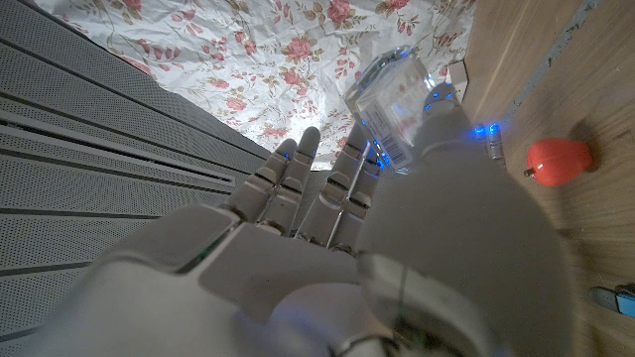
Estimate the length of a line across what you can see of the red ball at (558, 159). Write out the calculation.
Actual size ≈ 5.6 cm
Edge pixels: (558, 138), (558, 184)
Apparent size = 184 - 138 = 46 px
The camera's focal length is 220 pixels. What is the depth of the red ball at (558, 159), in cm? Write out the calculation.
Distance from the camera = focal length × actual size / apparent size = 220 × 5.6 / 46 = 26.8 cm
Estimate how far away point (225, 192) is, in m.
1.74
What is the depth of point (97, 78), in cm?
112.3
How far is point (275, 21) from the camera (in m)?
0.48
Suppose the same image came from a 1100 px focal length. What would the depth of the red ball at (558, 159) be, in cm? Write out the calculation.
Distance from the camera = focal length × actual size / apparent size = 1100 × 5.6 / 46 = 133.9 cm
